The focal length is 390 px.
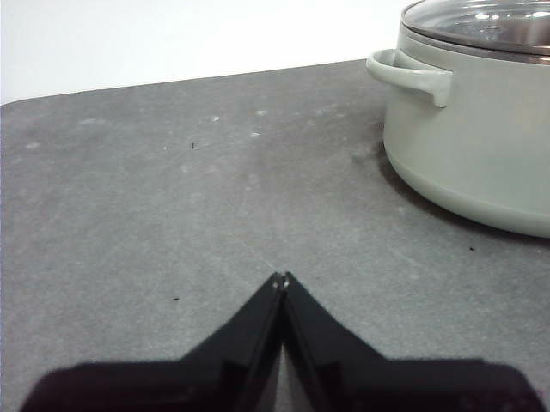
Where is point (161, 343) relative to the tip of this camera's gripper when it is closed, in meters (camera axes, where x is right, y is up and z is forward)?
(-0.074, -0.058, 0.109)

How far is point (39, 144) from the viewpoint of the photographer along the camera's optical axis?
49.6cm

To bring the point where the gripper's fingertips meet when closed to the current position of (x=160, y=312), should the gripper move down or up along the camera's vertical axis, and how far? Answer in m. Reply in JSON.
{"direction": "down", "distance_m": 0.044}

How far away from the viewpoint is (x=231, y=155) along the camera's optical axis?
1.439ft

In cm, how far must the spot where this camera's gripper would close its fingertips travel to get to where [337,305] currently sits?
13.5

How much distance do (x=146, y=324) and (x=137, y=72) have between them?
0.55 metres

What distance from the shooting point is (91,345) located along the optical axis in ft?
0.80

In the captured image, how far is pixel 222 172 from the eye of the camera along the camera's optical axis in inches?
16.15

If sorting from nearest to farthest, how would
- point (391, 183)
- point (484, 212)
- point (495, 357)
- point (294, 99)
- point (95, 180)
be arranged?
point (495, 357)
point (484, 212)
point (391, 183)
point (95, 180)
point (294, 99)

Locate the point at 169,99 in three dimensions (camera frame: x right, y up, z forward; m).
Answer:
(-0.173, 0.166, 0.607)

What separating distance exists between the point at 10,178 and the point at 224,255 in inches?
11.38

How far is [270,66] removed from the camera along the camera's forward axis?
0.71 meters

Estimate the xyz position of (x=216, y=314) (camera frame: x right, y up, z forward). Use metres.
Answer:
(-0.043, -0.071, 0.257)

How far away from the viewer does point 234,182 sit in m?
0.39

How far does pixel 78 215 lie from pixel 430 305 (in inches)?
12.12

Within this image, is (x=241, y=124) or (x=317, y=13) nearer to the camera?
(x=241, y=124)

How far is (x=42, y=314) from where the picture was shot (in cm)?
26.7

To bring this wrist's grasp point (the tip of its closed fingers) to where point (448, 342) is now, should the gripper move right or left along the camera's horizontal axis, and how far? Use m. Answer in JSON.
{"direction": "right", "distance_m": 0.098}

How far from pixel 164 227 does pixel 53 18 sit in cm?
48.3

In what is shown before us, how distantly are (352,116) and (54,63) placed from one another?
49.6cm

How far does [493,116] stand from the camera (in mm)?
249

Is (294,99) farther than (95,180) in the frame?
Yes

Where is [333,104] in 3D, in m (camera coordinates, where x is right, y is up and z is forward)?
(0.073, 0.144, 0.550)

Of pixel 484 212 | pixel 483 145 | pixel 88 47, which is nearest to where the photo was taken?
pixel 483 145

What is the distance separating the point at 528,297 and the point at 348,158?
0.712ft

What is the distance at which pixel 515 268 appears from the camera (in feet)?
0.90

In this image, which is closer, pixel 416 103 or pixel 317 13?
pixel 416 103
